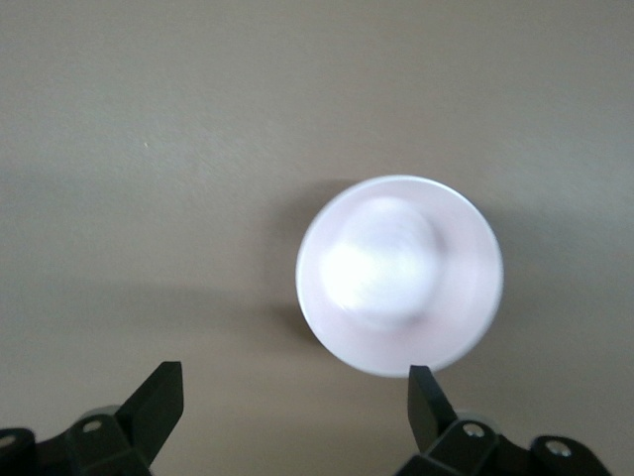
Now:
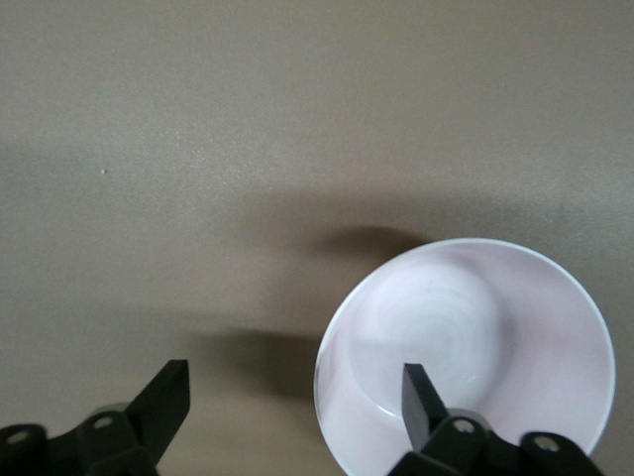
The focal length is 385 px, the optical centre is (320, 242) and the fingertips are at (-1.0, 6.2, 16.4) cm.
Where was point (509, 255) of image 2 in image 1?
[430, 191]
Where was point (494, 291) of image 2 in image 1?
[427, 220]
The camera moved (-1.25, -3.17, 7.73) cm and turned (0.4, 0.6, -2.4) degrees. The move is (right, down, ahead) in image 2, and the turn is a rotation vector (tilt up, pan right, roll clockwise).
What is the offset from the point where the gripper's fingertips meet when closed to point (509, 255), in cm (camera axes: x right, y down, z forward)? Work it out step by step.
In image 1: (430, 191)
Lens distortion: small
With the camera's turn undone = (430, 191) rotated by (-0.4, -0.6, 2.4) degrees = (428, 198)
Parallax in x = 428 - 509 = -81 px
Pixels from centre = 428 - 320 = 108 px
Depth = (focal length · move right - pixels from centre · move ahead) / parallax = (385 · (-1.25) - 108 · 7.73) / (-81) = (-481.25 - 834.84) / (-81) = -1316.09 / (-81) = 16.2 cm
Right of the camera = (x - centre x) · depth / focal length = (509 - 320) · 16.2 / 385 = 8.0 cm
Down from the camera = (y - centre y) · depth / focal length = (255 - 242) · 16.2 / 385 = 0.5 cm
From the fingertips = (right, down, depth) - fingertips = (8.0, 0.5, 16.2) - (-1.0, 6.2, 16.4) = (9.0, -5.7, -0.2) cm
Between the fingers? no
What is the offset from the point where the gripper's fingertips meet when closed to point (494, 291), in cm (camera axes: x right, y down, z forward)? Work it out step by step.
In image 1: (427, 220)
Lens distortion: small
With the camera's turn undone = (427, 220) rotated by (-0.4, -0.6, 2.4) degrees = (423, 227)
Parallax in x = 423 - 494 = -71 px
Pixels from centre = 423 - 320 = 103 px
Depth = (focal length · move right - pixels from centre · move ahead) / parallax = (385 · (-1.25) - 103 · 7.73) / (-71) = (-481.25 - 796.19) / (-71) = -1277.44 / (-71) = 18.0 cm
Right of the camera = (x - centre x) · depth / focal length = (494 - 320) · 18.0 / 385 = 8.1 cm
Down from the camera = (y - centre y) · depth / focal length = (291 - 242) · 18.0 / 385 = 2.3 cm
From the fingertips = (right, down, depth) - fingertips = (8.1, 2.3, 18.0) - (-1.0, 6.2, 16.4) = (9.1, -3.9, 1.6) cm
Between the fingers? no
